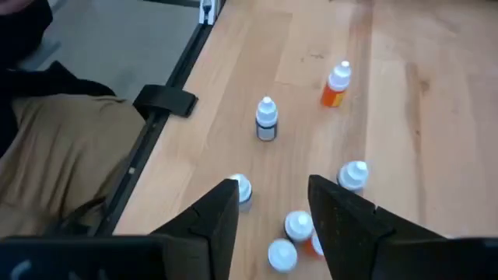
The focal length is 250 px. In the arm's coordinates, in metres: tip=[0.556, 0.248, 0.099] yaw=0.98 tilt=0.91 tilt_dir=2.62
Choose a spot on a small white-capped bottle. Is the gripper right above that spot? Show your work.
Small white-capped bottle: at (267, 113)
Where the gripper would land: (275, 230)
Gap right in the image ≈ -0.002 m
Gap up in the image ≈ 0.077 m
Image right, in the arm's axes = (cos(yaw), sin(yaw)) = (cos(0.98), sin(0.98)) = (0.557, 0.830)
Image up, in the arm's axes = (-sin(yaw), cos(yaw)) = (-0.830, 0.557)
Move = gap right × image right + gap up × image up = -0.002 × (0.557, 0.830) + 0.077 × (-0.830, 0.557) = (-0.065, 0.041) m
Goal = tip + move = (0.556, 0.248) + (-0.065, 0.041) = (0.491, 0.289) m
Length of the move = √((-0.065)² + 0.041²) = 0.077 m
Lined up (within 0.02 m)? 0.077 ≥ 0.02, so no
